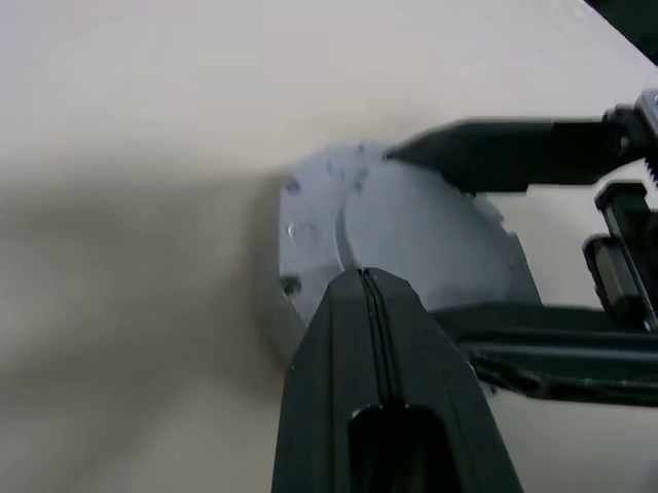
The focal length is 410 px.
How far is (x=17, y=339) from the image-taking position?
0.353 ft

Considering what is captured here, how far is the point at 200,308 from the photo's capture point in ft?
0.425

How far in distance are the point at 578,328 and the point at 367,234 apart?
0.195 ft

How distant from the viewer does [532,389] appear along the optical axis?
9.0cm

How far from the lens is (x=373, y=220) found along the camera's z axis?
12.6 centimetres

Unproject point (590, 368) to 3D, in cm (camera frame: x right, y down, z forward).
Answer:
(5.7, 2.6, 8.8)

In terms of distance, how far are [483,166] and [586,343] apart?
0.230 feet

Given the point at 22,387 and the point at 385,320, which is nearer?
the point at 385,320

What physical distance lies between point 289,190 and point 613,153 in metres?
0.105

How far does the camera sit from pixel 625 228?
129mm

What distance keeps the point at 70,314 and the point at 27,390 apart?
0.022m

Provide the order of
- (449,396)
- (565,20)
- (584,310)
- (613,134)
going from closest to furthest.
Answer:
(449,396) < (584,310) < (613,134) < (565,20)

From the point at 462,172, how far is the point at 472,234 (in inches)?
0.91

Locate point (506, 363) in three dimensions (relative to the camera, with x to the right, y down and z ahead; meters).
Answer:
(0.039, 0.025, 0.089)

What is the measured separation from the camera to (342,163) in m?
0.141

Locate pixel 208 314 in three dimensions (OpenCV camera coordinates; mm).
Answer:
(-38, 21, 129)

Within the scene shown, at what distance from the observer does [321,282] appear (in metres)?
0.113

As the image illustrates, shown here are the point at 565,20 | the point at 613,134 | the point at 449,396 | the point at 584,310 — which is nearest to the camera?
the point at 449,396

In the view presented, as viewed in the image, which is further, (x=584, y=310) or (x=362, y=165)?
(x=362, y=165)

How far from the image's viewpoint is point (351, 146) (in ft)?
0.482

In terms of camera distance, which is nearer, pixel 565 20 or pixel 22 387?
pixel 22 387

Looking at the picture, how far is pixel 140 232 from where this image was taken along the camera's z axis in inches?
5.34

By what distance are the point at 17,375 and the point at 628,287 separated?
0.165 m
